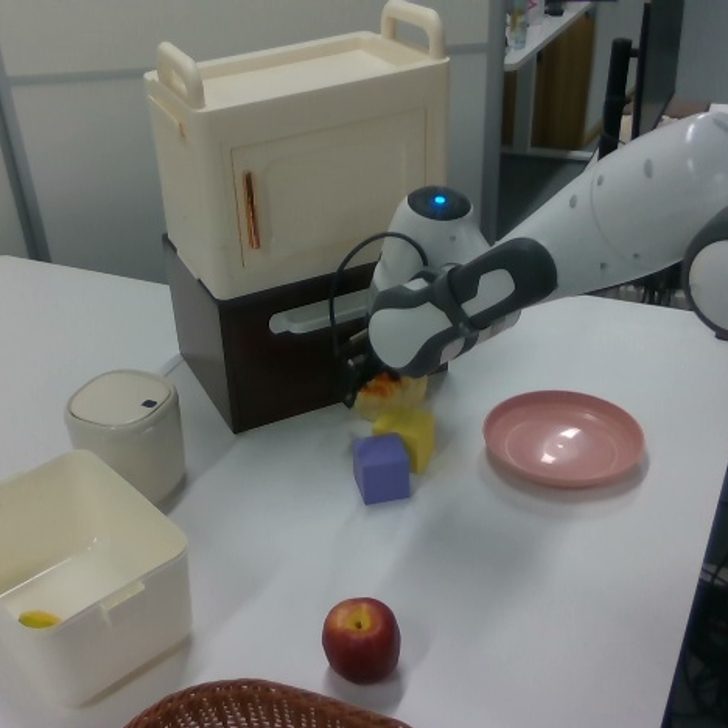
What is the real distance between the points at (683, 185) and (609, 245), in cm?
8.6
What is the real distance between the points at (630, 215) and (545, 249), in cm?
8.6
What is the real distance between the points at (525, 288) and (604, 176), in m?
0.118
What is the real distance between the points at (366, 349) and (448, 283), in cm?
30.1
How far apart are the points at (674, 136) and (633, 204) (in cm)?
5.9
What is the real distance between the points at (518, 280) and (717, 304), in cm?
21.0
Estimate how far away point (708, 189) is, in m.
0.724
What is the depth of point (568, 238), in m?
0.827
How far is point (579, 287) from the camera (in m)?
0.848
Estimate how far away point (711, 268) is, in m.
0.666
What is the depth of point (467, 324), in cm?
92.0
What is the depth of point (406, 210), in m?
1.037
